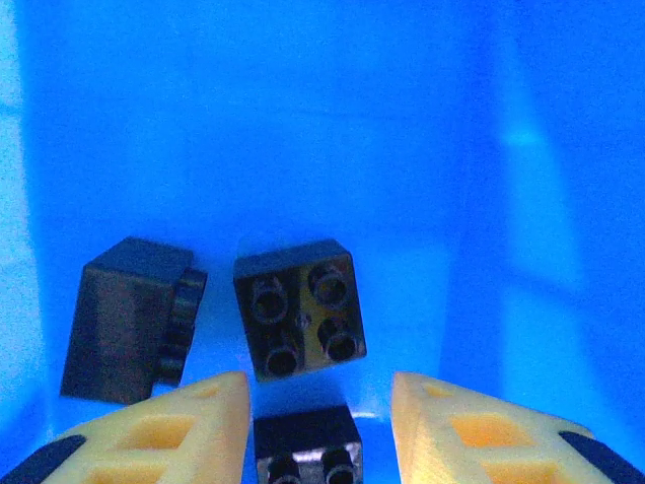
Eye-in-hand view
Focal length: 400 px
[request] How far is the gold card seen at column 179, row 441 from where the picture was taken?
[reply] No gold card in view, so I can't say.
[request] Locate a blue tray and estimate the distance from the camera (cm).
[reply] column 485, row 150, 12.0 centimetres
